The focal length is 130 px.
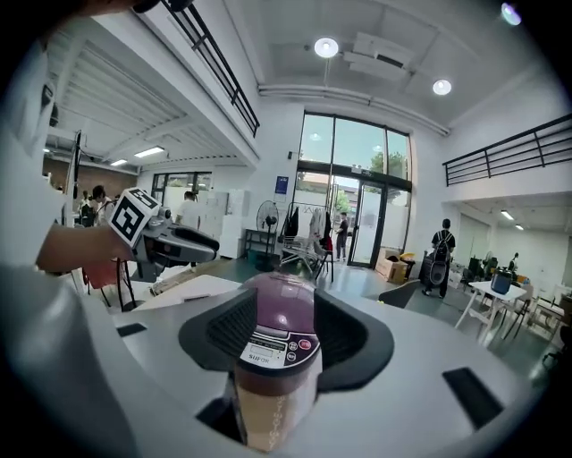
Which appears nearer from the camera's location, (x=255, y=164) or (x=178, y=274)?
(x=178, y=274)

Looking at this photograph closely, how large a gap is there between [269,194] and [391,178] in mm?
3494

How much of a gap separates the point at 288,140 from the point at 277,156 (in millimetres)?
551

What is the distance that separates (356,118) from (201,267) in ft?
19.274

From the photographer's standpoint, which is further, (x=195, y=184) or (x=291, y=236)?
(x=195, y=184)

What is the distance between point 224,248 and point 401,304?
3430 mm

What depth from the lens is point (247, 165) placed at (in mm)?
3249

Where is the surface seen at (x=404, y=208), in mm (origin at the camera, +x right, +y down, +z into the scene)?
(3440, -489, 3220)

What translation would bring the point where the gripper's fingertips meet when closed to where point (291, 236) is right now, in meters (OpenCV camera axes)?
(0.108, 0.208, 3.039)

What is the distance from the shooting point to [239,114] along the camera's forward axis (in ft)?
7.767

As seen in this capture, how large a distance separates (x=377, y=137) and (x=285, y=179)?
320.1 centimetres

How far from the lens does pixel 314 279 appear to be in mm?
2525

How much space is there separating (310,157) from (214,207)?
287.0cm

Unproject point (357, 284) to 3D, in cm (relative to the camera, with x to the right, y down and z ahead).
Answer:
(148.6, 123.6, 252.5)

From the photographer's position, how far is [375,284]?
252.5cm

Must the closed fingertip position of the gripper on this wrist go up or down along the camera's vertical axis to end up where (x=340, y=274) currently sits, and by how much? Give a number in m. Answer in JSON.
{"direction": "down", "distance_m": 1.091}

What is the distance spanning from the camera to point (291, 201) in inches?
132.13

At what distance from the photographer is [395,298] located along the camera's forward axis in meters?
0.835

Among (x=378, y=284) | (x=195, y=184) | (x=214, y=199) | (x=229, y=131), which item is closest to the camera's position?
(x=229, y=131)

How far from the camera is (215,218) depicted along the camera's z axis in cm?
316.8

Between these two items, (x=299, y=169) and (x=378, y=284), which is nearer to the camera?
(x=378, y=284)

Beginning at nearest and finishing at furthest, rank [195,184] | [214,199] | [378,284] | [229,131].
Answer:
[229,131] → [378,284] → [214,199] → [195,184]

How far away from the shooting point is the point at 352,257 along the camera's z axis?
11.522 feet

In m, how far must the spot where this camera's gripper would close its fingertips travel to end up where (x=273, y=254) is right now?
3.418

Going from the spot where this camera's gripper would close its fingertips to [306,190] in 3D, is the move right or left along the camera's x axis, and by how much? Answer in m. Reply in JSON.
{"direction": "right", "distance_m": 0.503}

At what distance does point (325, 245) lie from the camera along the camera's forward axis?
9.988 ft

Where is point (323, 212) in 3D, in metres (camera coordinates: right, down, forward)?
(0.832, -0.298, 3.003)
